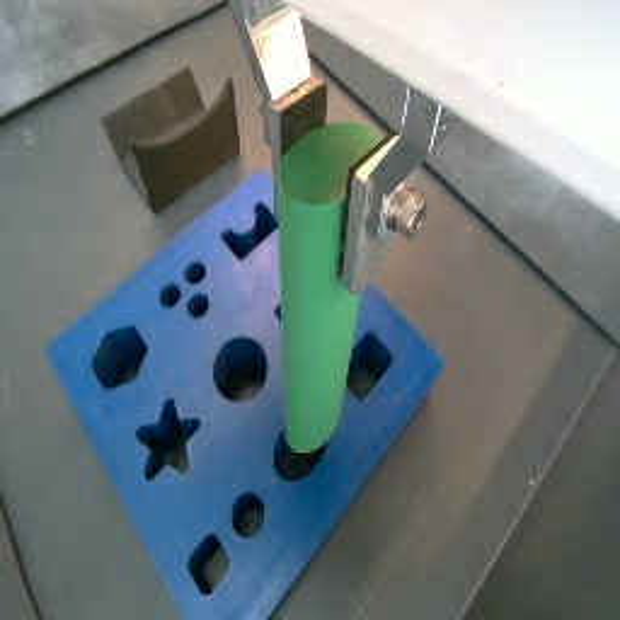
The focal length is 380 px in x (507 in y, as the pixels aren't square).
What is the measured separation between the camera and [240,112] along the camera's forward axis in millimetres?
500

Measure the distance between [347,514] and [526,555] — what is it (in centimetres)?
13.2

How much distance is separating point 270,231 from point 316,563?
0.23m

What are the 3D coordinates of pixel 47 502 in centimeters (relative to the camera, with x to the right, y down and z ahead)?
(-20.7, 11.5, 30.3)

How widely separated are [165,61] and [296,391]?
49.5 centimetres

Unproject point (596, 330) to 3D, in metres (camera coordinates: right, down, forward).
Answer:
(0.297, 0.014, 0.379)

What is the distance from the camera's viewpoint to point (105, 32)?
519 mm

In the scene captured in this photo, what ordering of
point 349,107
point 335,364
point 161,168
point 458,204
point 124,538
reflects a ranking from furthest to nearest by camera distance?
point 349,107, point 458,204, point 161,168, point 124,538, point 335,364

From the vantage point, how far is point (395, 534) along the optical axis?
30.1 cm

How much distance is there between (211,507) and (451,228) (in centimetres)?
33.4

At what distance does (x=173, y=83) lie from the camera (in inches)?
18.44

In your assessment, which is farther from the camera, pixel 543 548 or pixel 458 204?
pixel 458 204

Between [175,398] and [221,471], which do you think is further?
[175,398]

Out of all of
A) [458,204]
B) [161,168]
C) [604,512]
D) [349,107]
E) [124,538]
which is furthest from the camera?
[349,107]

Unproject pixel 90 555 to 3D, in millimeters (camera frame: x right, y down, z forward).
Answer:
(-163, 141, 289)

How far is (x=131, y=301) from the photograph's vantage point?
321mm

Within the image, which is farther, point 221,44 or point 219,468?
point 221,44

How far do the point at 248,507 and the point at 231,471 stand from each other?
3.6cm

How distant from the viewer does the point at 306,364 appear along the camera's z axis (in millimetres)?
179

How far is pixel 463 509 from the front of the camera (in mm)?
309

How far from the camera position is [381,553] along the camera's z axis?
29.5 centimetres

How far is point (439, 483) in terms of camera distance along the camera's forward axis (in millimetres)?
317

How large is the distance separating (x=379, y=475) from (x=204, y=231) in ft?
0.74
